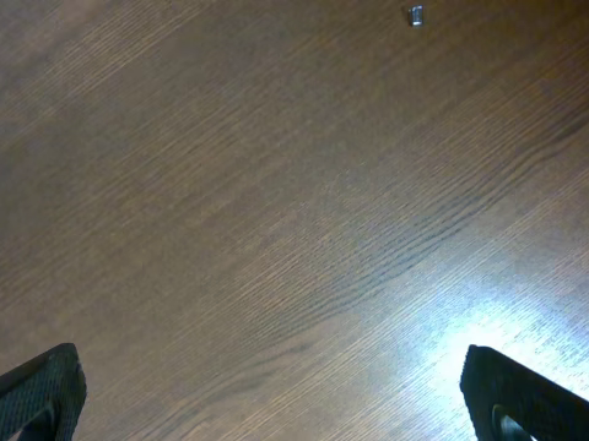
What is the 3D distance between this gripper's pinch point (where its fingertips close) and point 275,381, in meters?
0.25

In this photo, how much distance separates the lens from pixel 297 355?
328 millimetres

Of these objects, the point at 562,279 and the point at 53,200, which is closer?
the point at 53,200

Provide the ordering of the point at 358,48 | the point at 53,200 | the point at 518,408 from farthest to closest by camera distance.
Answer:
the point at 358,48 > the point at 53,200 > the point at 518,408

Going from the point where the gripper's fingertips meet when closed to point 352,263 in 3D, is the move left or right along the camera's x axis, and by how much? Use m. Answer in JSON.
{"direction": "right", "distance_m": 0.053}

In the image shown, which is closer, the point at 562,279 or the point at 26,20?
the point at 26,20

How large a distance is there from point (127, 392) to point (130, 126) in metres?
0.22

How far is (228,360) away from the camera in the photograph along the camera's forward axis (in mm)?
322

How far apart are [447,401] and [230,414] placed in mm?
181

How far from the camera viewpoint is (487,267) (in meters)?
0.34

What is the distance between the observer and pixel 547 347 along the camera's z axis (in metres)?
0.35

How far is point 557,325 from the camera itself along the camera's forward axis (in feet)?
1.15

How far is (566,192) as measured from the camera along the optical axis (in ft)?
1.16

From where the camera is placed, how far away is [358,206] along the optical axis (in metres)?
0.34

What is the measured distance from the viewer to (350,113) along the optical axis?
33.7 centimetres

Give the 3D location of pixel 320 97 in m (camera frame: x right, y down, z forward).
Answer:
(0.022, -0.104, 0.335)

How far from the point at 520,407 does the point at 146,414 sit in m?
0.31

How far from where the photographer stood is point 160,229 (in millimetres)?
320

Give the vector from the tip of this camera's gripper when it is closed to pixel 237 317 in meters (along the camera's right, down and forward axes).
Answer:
(-0.042, 0.045, 0.229)

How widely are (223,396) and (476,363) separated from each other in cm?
27.3

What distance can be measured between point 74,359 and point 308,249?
0.818 feet

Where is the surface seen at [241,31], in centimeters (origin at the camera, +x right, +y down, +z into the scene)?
(-4.5, -15.9, 33.0)

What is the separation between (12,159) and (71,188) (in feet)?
0.17

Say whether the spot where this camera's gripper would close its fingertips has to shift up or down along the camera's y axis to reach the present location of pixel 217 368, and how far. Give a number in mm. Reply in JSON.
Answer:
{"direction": "down", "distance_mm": 86}

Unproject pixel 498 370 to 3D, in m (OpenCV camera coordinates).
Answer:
(0.042, 0.031, 0.084)

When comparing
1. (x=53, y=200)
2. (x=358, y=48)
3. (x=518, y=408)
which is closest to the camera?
(x=518, y=408)

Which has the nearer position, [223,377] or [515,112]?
[223,377]
